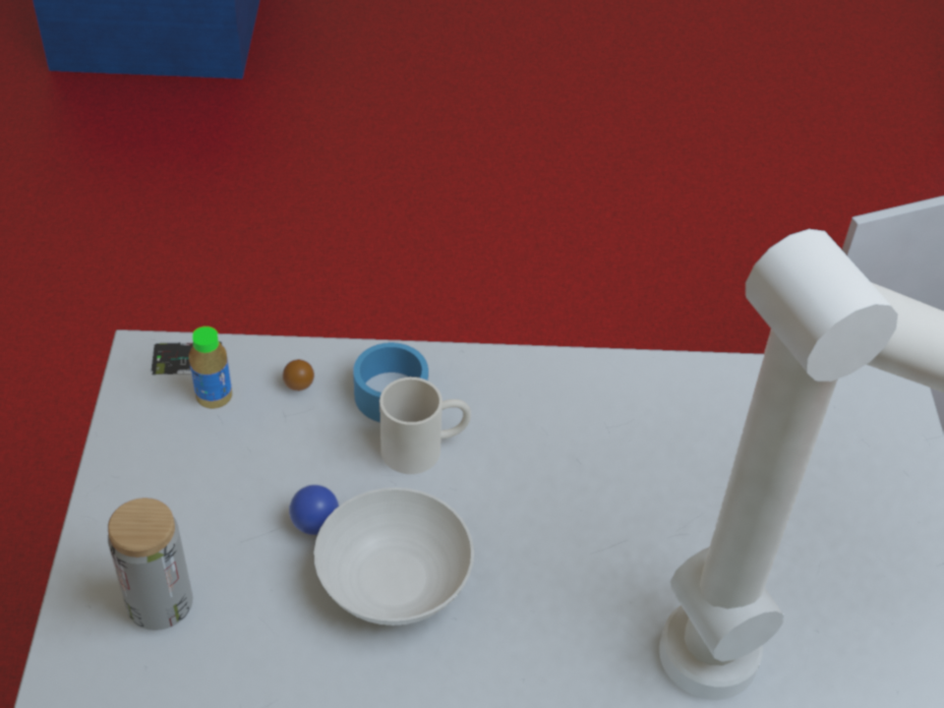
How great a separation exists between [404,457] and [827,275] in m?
0.68

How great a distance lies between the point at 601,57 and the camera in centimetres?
344.1

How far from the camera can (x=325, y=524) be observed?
4.794 feet

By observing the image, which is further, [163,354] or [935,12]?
[935,12]

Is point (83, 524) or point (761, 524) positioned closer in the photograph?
point (761, 524)

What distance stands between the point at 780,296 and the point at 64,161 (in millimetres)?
2407

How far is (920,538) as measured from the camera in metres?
1.55

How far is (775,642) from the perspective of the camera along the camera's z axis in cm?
144.7

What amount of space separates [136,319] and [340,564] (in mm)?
1423

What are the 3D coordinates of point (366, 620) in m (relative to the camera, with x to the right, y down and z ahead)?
(-0.114, 0.289, 1.445)

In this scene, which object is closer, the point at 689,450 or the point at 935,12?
the point at 689,450

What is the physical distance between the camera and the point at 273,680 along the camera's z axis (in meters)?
1.39

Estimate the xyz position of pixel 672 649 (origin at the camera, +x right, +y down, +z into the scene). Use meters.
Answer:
(0.209, 0.309, 1.397)

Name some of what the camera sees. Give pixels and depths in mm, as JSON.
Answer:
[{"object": "bowl", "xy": [393, 556], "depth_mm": 1498}]

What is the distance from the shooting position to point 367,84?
10.909ft

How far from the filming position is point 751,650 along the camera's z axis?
135.4 cm

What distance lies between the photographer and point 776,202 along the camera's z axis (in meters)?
3.08

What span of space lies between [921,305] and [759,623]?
1.324 ft
